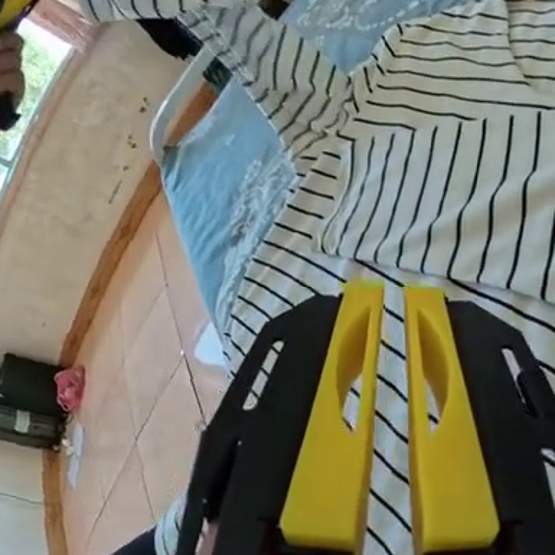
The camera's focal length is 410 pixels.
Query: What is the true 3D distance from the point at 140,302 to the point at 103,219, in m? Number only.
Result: 1.101
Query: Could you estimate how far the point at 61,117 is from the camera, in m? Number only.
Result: 3.023
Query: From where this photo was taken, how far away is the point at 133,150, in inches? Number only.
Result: 135.2
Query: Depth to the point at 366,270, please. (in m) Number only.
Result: 0.411
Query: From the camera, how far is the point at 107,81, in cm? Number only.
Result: 297.4
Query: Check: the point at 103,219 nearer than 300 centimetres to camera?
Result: no
